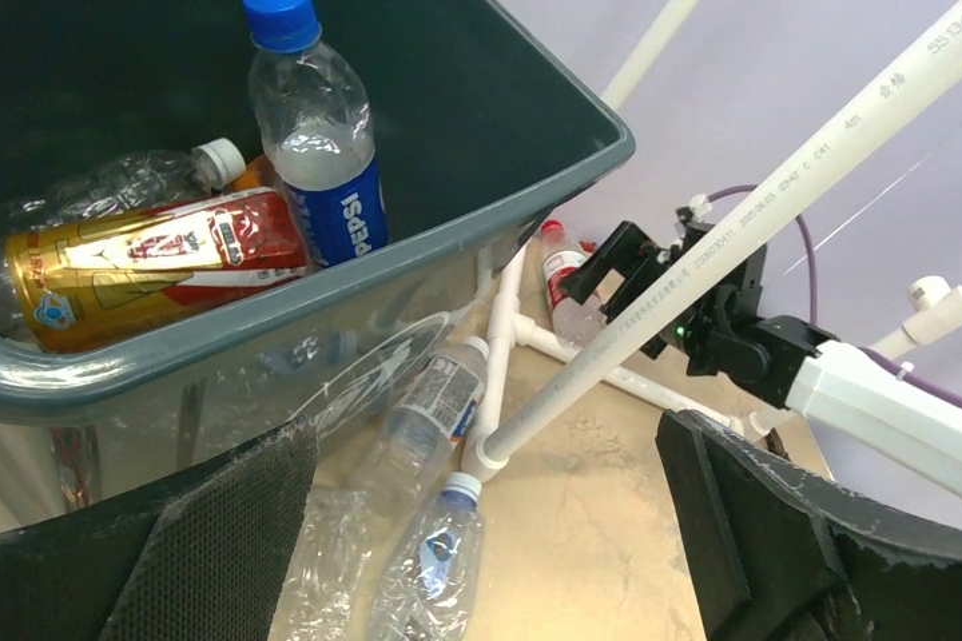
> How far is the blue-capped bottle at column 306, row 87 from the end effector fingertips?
220 mm
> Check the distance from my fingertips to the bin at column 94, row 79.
364 mm
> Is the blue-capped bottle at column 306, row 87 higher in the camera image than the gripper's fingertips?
yes
